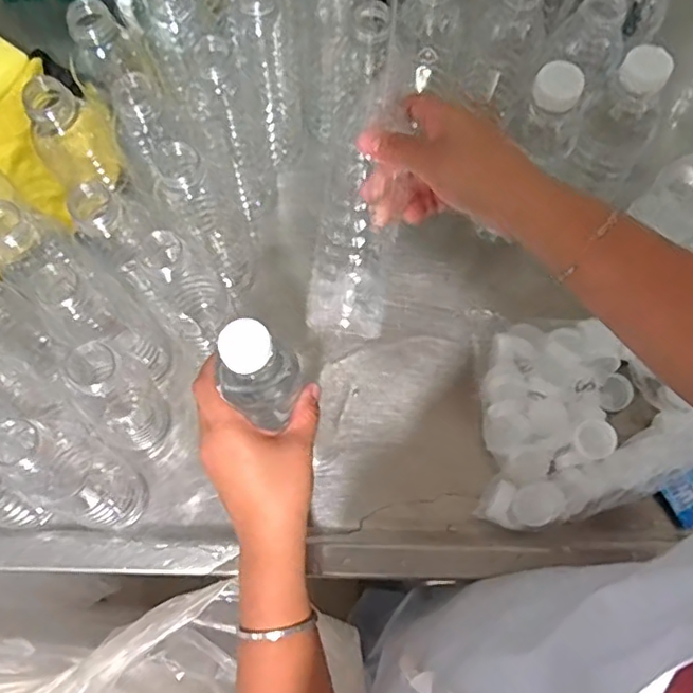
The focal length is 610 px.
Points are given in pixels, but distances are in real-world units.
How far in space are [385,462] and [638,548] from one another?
210 mm

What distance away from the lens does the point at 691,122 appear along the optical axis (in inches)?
26.13

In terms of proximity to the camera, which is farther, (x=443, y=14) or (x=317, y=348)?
(x=317, y=348)

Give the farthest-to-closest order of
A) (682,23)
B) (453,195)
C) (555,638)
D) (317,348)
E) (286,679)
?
(682,23) → (317,348) → (453,195) → (286,679) → (555,638)

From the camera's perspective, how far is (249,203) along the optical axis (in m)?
0.58

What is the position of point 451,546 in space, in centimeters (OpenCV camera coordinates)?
(8.4, 16.1, 48.2)

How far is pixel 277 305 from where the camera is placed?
55.2 cm

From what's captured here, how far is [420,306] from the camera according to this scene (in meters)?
0.56

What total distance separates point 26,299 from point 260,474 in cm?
23.6

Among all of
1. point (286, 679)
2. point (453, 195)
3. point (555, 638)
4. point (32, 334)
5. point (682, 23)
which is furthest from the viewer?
point (682, 23)

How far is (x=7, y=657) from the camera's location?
0.51m

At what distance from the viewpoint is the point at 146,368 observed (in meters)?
0.52

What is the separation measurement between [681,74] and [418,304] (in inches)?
14.65

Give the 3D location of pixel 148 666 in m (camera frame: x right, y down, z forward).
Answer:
(-0.168, 0.271, 0.497)

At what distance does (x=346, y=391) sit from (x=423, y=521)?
0.13 metres

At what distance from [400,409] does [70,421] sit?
0.898 ft

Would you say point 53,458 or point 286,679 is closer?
point 286,679

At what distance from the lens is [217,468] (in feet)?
1.33

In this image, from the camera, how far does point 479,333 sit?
54.8 centimetres

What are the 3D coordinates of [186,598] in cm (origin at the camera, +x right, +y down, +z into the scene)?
(-12.3, 19.5, 45.7)

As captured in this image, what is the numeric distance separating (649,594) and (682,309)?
16.6 cm

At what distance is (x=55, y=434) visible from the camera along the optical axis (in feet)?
1.59

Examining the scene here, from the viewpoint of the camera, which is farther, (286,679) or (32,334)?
(32,334)
